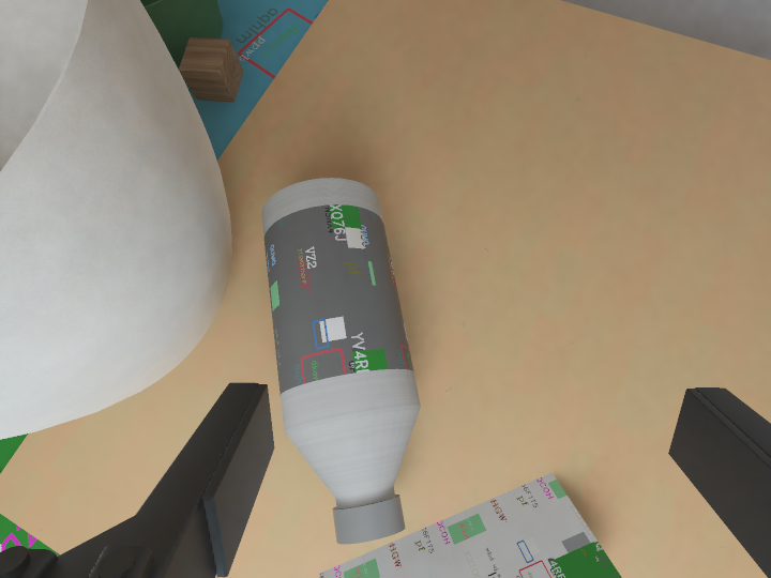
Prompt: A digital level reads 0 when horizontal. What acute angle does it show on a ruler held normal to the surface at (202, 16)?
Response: 6 deg.

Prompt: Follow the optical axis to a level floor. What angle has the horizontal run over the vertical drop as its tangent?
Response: 19 deg.

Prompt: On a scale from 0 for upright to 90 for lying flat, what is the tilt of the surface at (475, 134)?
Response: 90 deg.

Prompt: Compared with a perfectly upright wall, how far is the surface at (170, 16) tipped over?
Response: 4 deg.

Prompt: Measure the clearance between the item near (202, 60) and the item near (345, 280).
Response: 12.1 centimetres.

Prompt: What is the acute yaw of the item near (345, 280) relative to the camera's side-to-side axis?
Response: 80 deg.

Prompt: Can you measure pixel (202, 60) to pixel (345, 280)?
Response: 20.2 centimetres.

